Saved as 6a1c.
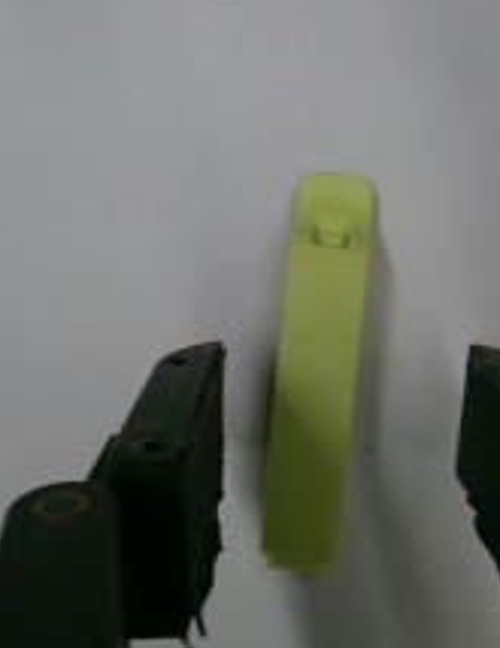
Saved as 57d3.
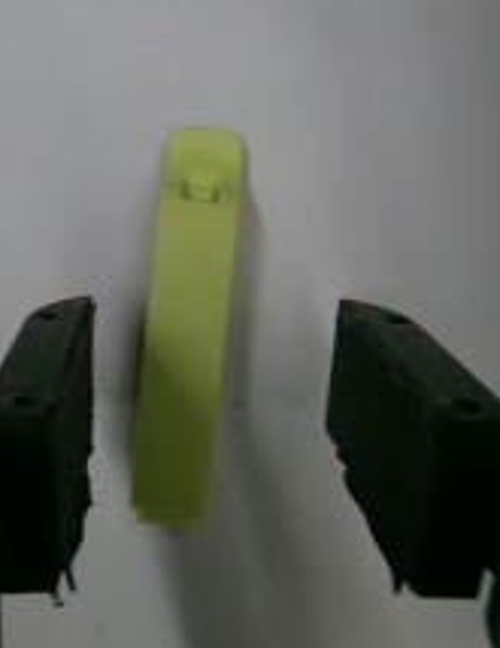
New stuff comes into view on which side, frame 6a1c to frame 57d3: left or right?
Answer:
Right.
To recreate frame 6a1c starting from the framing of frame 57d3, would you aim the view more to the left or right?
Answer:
Left.
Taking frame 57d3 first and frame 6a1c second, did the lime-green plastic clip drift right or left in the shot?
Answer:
Right.
